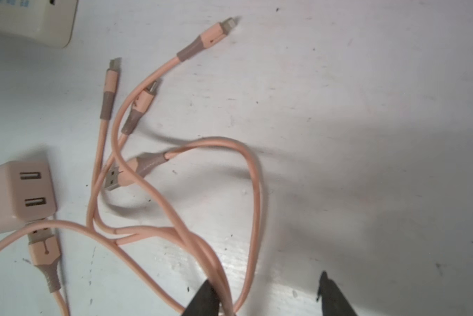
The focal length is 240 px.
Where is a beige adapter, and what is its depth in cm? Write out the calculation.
Pixel: (11, 196)
Edge pixels: (4, 164), (16, 229)
Apparent size = √((16 − 4)² + (229 − 164)²) = 66 px
Actual size ≈ 4.2 cm
Distance from the camera = focal length × actual size / apparent size = 240 × 4.2 / 66 = 15.3 cm
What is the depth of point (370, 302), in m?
0.120
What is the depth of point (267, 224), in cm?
13.5
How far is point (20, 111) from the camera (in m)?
0.191
